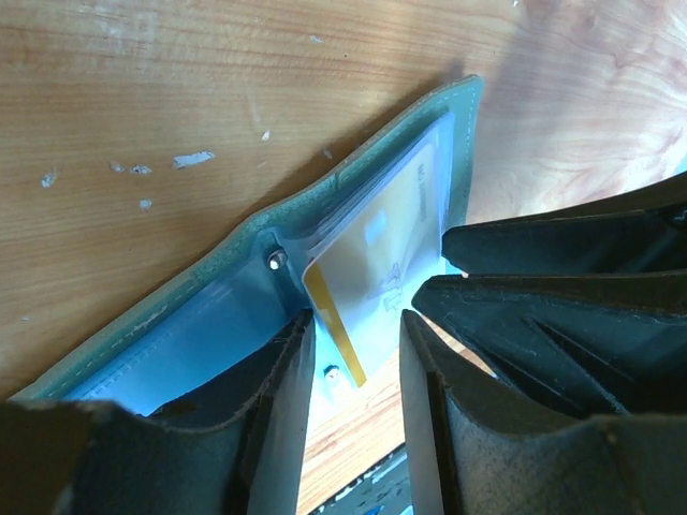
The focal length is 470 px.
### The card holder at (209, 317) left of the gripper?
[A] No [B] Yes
[B] Yes

